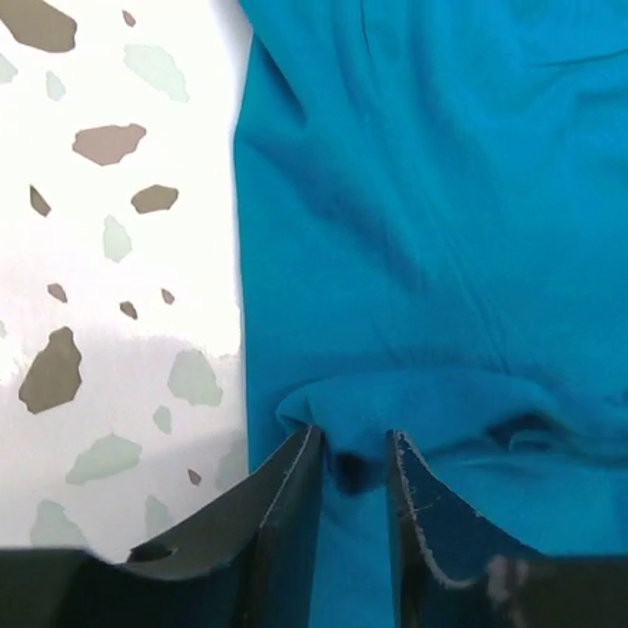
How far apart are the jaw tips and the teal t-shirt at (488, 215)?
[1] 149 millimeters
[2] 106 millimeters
[2] 106 millimeters
